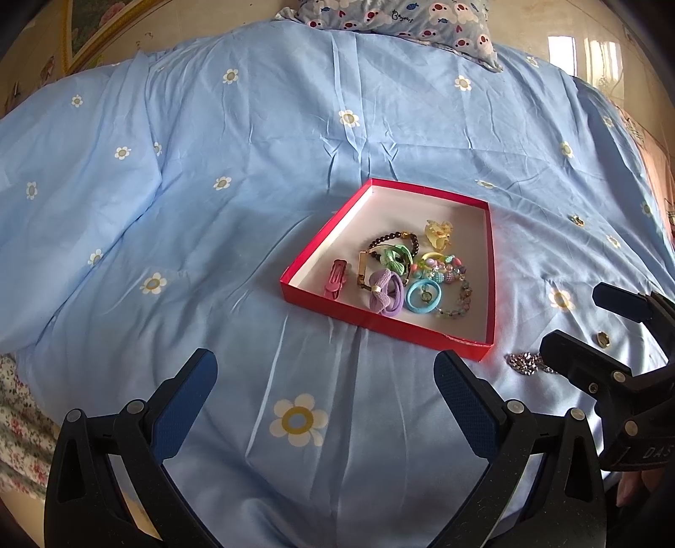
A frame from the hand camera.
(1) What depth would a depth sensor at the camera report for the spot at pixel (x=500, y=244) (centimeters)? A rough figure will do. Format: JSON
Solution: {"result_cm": 31}
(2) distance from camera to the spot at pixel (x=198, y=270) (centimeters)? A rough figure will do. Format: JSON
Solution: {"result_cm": 35}
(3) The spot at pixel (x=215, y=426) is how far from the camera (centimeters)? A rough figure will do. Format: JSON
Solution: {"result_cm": 18}
